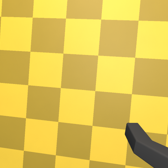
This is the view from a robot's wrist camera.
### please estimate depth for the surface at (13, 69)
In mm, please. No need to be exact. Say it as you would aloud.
one hundred ninety millimetres

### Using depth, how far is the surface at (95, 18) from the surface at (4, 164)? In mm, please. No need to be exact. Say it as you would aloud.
two hundred twenty-six millimetres

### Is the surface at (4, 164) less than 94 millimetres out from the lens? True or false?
false

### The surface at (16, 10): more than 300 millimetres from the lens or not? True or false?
false

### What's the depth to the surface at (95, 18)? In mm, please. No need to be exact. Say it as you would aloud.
one hundred eighty-one millimetres

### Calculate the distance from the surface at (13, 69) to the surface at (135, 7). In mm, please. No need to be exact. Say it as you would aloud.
one hundred seventy-one millimetres

